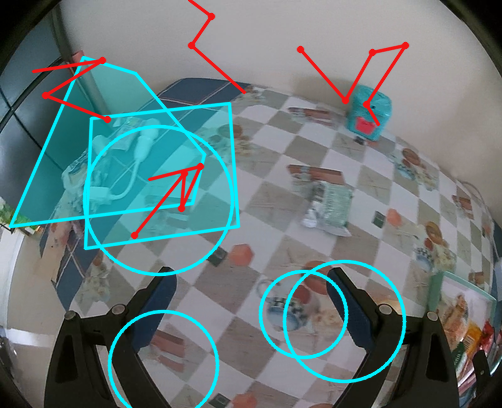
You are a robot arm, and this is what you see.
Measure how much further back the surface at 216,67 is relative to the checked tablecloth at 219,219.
~163 millimetres
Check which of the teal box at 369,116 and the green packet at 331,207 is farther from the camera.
the teal box
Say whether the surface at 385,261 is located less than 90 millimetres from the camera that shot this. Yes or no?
no
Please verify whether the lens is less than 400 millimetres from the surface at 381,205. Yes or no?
yes
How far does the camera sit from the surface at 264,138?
~334 millimetres
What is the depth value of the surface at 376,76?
~251 millimetres
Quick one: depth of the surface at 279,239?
~251 millimetres
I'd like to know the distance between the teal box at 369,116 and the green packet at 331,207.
~211 millimetres
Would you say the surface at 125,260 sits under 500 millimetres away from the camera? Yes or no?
yes
